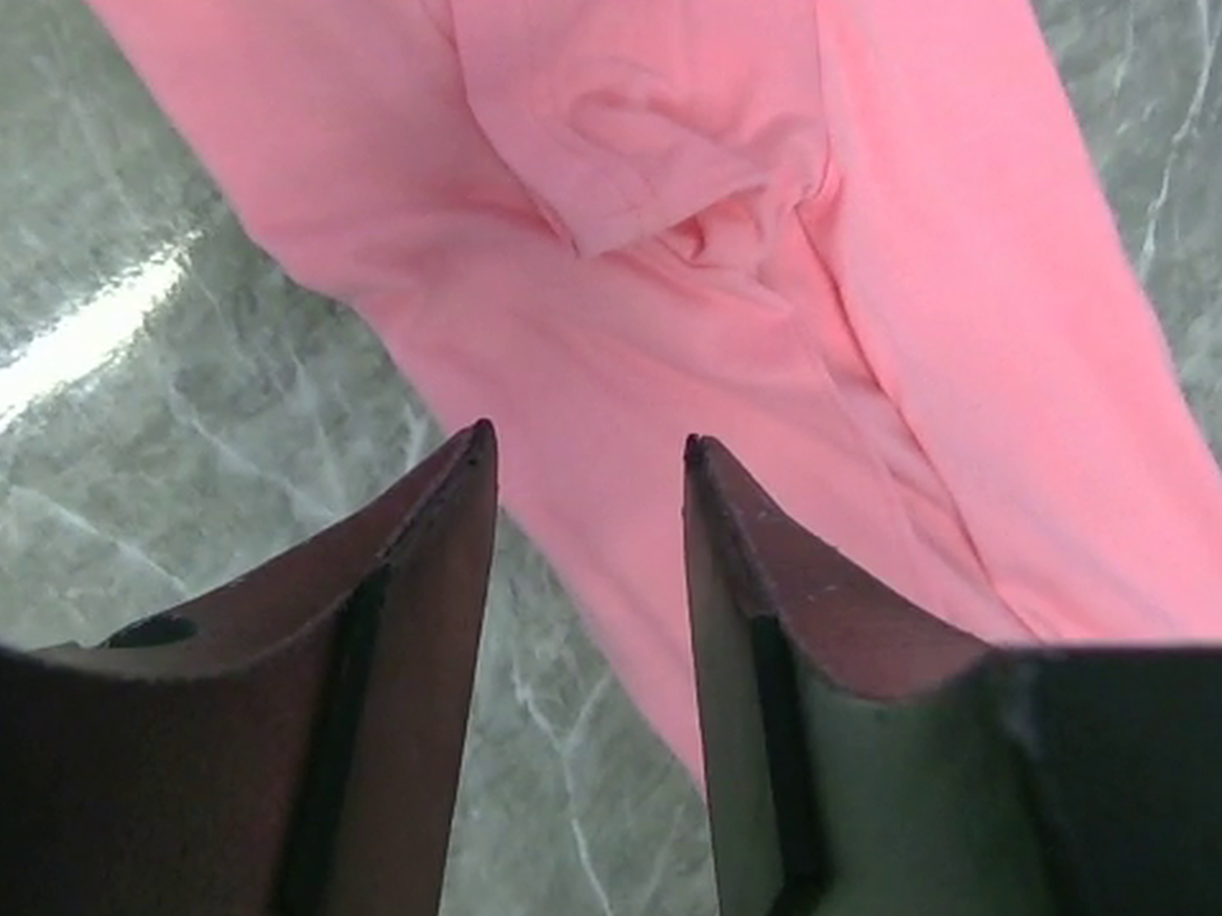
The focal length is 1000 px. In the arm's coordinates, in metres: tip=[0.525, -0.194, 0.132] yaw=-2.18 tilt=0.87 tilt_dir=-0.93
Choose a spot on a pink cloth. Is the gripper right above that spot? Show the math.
Pink cloth: pixel (605, 49)
Spot straight below the gripper: (451, 377)
Error right in the image ~ 0.039 m
Error up in the image ~ 0.084 m
Image right, in the arm's axes = (cos(yaw), sin(yaw)) = (cos(-2.18), sin(-2.18)) = (-0.572, -0.820)
Image up, in the arm's axes = (-sin(yaw), cos(yaw)) = (0.820, -0.572)
Move = error right * image right + error up * image up = 0.039 * (-0.572, -0.820) + 0.084 * (0.820, -0.572) = (0.047, -0.080) m
New position = tip + move = (0.525, -0.194) + (0.047, -0.080) = (0.572, -0.274) m
Distance to move = sqrt(0.047**2 + (-0.080)**2) = 0.093 m
Lined up (within 0.02 m)? 0.093 >= 0.02, so no
